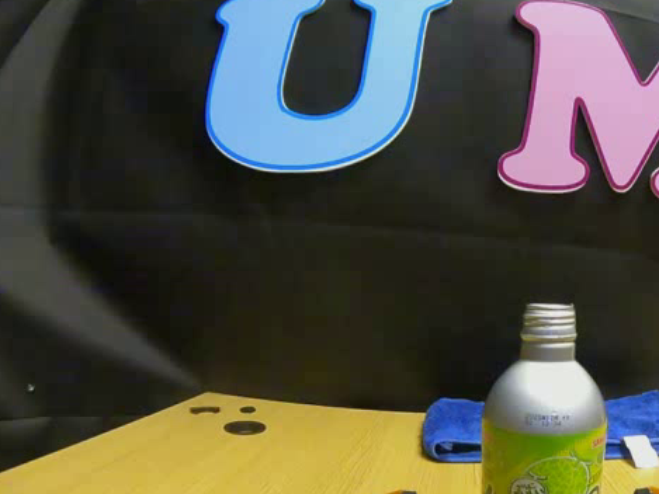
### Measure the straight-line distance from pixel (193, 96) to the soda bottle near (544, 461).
The actual distance between pixel (193, 96) and the soda bottle near (544, 461) is close to 67.3 cm.

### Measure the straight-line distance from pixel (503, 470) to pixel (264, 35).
The actual distance between pixel (503, 470) and pixel (264, 35) is close to 65.2 cm.

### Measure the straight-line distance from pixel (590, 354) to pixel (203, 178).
The actual distance between pixel (590, 354) and pixel (203, 178) is close to 59.1 cm.

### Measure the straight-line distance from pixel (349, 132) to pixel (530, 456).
The actual distance between pixel (349, 132) and pixel (530, 456) is close to 47.1 cm.

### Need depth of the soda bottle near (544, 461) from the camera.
Along the camera's viewing axis, the soda bottle near (544, 461) is 15.5 cm out.

